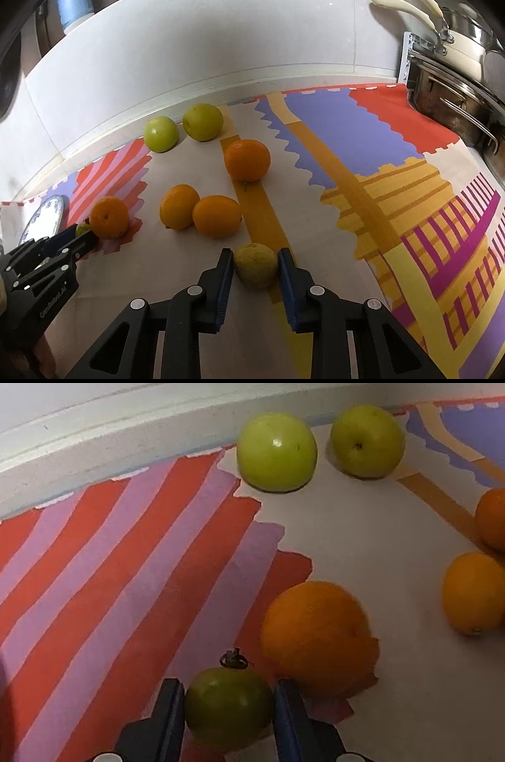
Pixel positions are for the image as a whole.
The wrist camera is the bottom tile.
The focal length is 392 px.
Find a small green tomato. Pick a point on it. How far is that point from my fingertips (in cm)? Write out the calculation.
Where the fingertips would meet: pixel (227, 693), depth ≈ 13.1 cm
Small green tomato: pixel (228, 707), depth ≈ 10.9 cm
Ahead = object depth - fingertip depth = 10.9 - 13.1 = -2.2 cm
Right of the fingertips ≈ 0.0 cm
Down from the fingertips ≈ -0.1 cm
Total distance = √(ahead² + right² + down²) = √((-2.2)² + 0.0² + (-0.1)²) = 2.2 cm
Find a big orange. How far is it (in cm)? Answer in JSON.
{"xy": [316, 640], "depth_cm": 12.0}
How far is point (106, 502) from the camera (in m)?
0.229
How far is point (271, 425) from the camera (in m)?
0.210
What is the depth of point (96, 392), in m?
0.212
